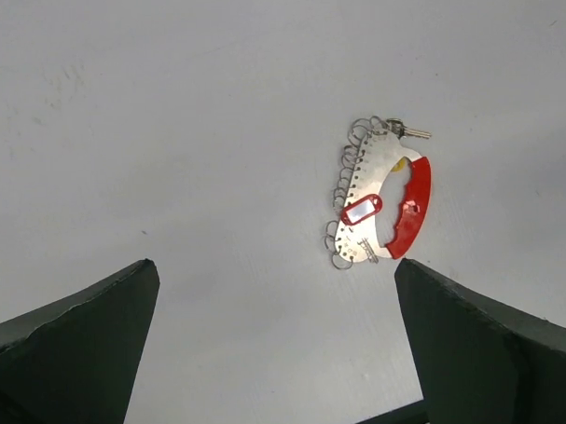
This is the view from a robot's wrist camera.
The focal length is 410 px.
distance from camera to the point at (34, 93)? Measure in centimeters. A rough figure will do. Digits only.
47

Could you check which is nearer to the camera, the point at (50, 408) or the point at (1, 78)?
point at (50, 408)

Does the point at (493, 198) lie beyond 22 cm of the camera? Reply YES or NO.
YES

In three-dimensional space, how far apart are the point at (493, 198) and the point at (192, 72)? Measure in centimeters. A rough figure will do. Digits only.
37

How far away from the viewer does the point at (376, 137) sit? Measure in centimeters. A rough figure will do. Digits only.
45

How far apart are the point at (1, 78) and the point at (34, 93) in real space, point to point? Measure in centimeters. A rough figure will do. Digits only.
4

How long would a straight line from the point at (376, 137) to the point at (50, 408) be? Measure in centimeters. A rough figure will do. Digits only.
42

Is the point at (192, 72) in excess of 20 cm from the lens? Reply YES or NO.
YES

